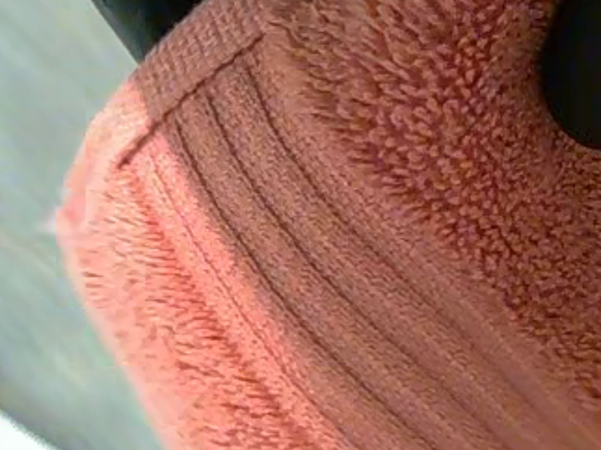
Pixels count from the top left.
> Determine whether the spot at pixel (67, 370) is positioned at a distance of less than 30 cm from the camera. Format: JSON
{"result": false}
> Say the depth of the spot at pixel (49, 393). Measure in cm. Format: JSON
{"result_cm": 60.3}
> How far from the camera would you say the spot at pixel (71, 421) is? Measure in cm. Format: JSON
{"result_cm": 61.6}
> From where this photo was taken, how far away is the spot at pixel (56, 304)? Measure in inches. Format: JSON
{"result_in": 23.0}
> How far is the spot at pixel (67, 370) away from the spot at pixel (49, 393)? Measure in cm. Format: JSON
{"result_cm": 2.4}
